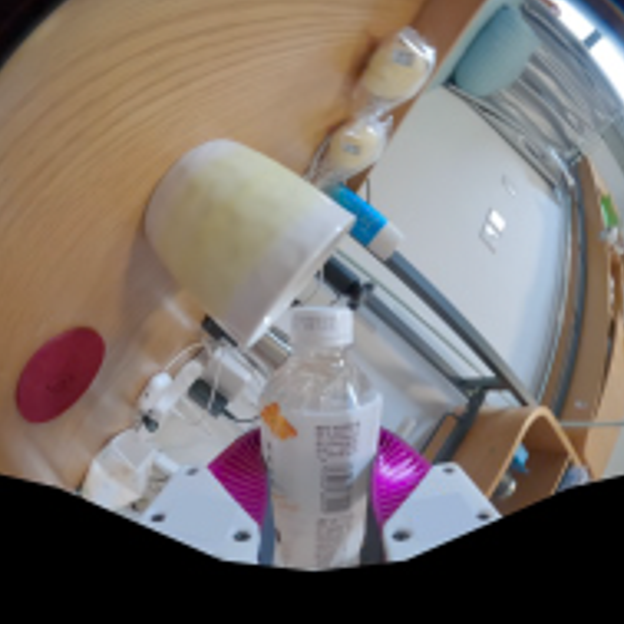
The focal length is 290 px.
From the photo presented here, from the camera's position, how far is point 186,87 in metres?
0.078

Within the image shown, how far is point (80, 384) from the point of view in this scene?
151mm

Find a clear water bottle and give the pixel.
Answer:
(325, 437)

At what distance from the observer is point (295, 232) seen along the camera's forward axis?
0.108 metres

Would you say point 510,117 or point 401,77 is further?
point 510,117

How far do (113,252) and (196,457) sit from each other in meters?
0.512

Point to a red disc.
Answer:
(64, 364)

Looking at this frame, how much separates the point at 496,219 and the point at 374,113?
0.867m

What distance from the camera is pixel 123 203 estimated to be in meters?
0.102

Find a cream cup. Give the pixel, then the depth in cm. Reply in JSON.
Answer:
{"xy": [252, 232], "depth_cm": 10.8}

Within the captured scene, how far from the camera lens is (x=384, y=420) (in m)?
0.587

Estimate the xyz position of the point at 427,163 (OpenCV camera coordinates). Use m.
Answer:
(0.379, -0.488, 0.803)

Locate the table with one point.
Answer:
(77, 140)

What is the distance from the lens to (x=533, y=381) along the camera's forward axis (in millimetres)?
717

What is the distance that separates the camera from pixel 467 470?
1.349ft

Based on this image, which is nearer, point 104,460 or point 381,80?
point 381,80

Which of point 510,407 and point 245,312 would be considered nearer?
point 245,312

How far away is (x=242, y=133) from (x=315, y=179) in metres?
0.166

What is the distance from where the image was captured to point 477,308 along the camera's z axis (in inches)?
28.06

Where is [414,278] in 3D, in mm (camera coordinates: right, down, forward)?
(157, -51, 423)

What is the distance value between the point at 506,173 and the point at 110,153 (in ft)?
4.492
